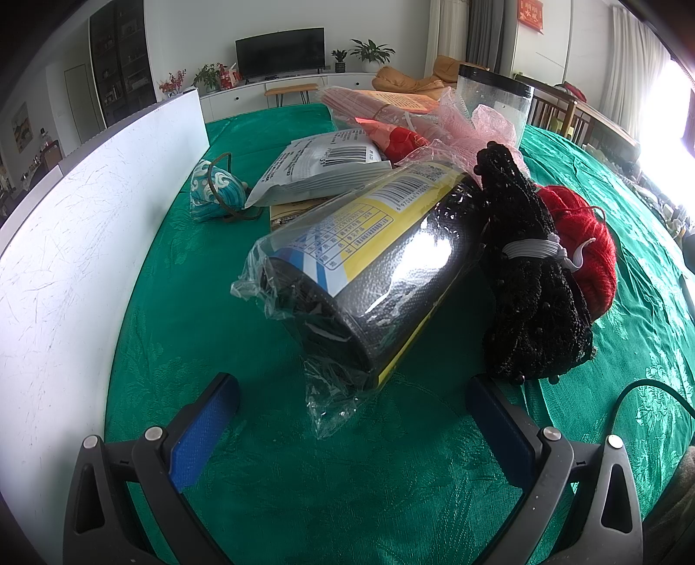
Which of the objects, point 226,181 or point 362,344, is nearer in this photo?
point 362,344

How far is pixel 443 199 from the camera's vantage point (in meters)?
0.103

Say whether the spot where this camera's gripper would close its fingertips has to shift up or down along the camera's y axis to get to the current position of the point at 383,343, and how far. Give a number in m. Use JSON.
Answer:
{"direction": "up", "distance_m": 0.021}

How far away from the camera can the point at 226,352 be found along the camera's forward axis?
120 millimetres

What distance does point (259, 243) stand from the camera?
0.274ft

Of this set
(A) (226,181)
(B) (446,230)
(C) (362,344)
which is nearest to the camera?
(C) (362,344)

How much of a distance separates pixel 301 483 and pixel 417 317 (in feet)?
0.258

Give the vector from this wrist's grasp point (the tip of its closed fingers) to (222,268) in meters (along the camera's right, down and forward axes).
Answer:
(-0.081, -0.054, 0.024)

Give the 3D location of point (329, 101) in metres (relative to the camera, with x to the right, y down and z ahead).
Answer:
(-0.025, -0.225, 0.244)

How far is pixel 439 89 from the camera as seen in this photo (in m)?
1.287

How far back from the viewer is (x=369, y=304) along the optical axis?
0.076 meters

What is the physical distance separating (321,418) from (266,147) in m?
0.314

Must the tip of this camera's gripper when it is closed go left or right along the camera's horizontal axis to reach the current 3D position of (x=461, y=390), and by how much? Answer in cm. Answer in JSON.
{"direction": "right", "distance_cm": 5.0}

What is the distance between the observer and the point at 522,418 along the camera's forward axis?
0.070 meters

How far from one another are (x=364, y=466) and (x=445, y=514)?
0.133ft

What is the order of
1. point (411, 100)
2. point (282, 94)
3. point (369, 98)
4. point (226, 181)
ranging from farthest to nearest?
point (282, 94) > point (411, 100) > point (369, 98) > point (226, 181)

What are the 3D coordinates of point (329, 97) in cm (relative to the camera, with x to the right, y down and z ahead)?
(-2.5, -22.9, 24.1)

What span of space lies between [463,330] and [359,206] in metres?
0.082

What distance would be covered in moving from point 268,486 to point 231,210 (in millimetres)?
173

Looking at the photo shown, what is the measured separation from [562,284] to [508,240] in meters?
0.034

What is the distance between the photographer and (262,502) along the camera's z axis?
0.079 m

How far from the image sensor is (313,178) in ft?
0.438

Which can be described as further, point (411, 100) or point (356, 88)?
point (356, 88)

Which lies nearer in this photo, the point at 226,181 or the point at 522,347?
the point at 522,347

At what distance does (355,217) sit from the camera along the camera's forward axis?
3.49 inches

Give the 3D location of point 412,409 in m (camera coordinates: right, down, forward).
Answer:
(0.026, 0.047, 0.105)

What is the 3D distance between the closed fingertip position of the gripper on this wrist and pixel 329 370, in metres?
0.042
